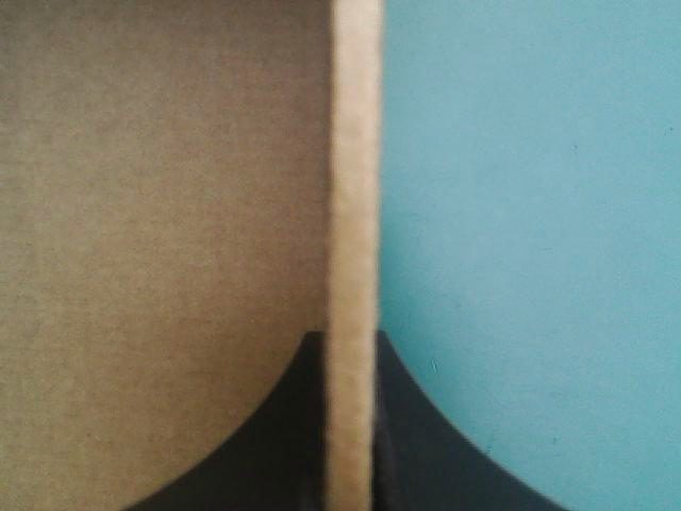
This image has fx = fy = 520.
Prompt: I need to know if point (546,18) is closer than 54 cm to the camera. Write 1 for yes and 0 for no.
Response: 1

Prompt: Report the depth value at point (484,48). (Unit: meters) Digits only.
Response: 0.336

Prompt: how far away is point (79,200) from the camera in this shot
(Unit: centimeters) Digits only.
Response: 15.4

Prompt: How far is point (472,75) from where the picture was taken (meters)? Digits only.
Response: 0.334

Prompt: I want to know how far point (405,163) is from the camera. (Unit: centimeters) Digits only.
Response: 32.8

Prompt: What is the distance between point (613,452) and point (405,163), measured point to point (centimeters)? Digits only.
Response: 19.9

